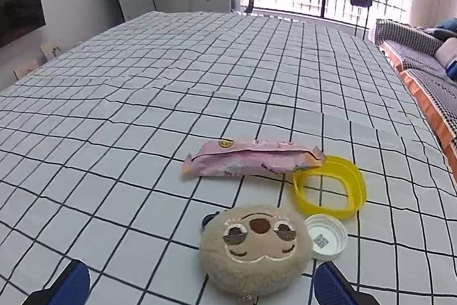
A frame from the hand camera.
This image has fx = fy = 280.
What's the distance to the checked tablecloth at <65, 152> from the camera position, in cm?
About 30.9 cm.

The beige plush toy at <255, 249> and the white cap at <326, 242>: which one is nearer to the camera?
The beige plush toy.

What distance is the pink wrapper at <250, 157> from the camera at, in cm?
About 25.1 cm.

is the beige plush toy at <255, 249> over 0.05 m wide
Yes.

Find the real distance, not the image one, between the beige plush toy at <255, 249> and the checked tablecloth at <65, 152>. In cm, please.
About 25.5 cm.

